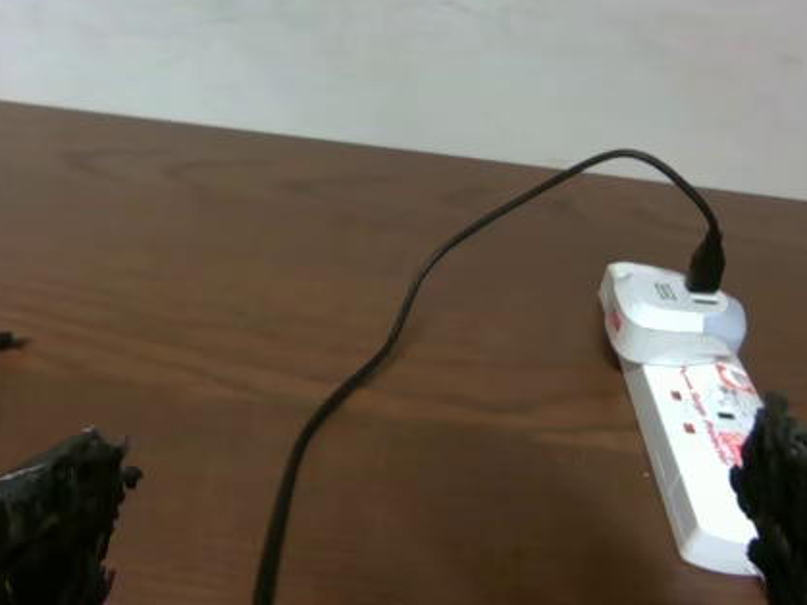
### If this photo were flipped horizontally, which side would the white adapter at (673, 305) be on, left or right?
left

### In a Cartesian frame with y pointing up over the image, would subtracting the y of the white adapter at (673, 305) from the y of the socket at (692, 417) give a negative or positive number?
negative

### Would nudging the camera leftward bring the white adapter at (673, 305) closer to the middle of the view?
no

